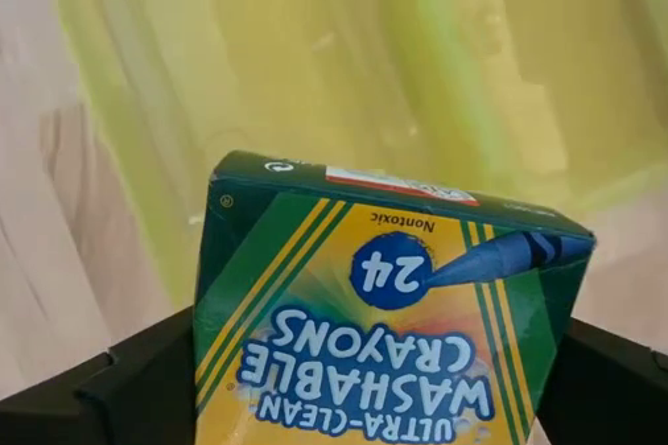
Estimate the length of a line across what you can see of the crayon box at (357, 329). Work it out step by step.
Real size ≈ 6.6 cm
Endpoints: (194, 310), (556, 354)
Size in pixels = √((556 - 194)² + (354 - 310)²) = 365 px
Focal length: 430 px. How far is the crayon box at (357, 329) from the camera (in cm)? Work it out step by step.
Distance = focal length × real size / size in pixels = 430 × 6.6 / 365 = 7.8 cm
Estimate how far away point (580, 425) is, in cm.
8.0
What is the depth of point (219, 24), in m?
0.201
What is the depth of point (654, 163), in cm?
21.9
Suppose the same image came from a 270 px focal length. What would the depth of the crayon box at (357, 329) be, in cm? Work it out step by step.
Distance = focal length × real size / size in pixels = 270 × 6.6 / 365 = 4.9 cm
